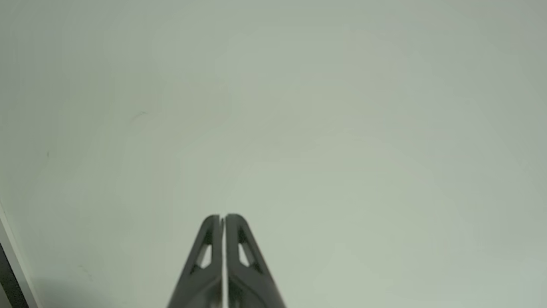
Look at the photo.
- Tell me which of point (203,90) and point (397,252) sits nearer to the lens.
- The nearer to the camera, of point (203,90) and point (397,252), is point (203,90).
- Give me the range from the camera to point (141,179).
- Along the camera's viewing axis, point (141,179) is 58.7 cm out.
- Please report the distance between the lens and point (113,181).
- Relative to the camera, point (113,181) sits at a depth of 57.9 cm.
